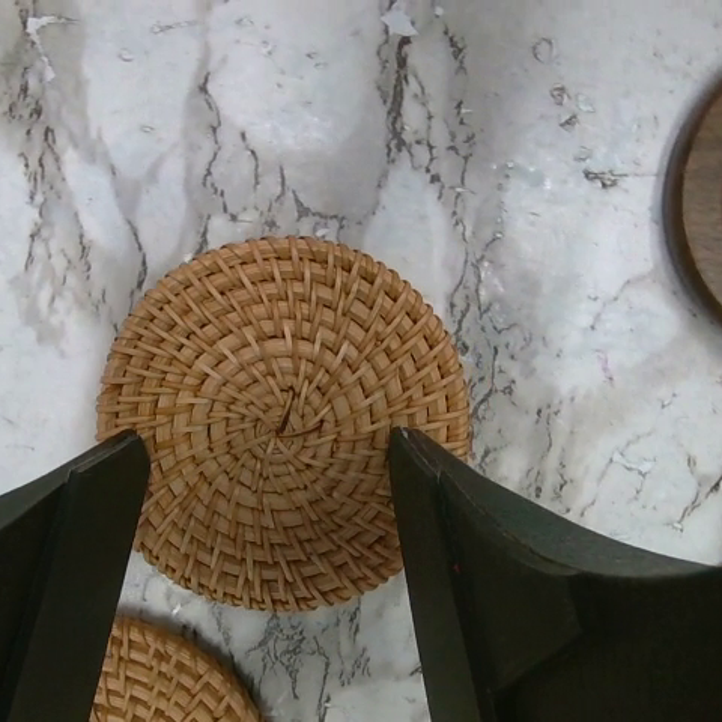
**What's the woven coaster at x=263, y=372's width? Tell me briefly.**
Roughly 8.3cm.

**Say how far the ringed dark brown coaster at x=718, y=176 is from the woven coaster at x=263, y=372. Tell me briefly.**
Estimated: 12.2cm.

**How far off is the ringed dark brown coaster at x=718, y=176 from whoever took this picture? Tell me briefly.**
About 14.4cm.

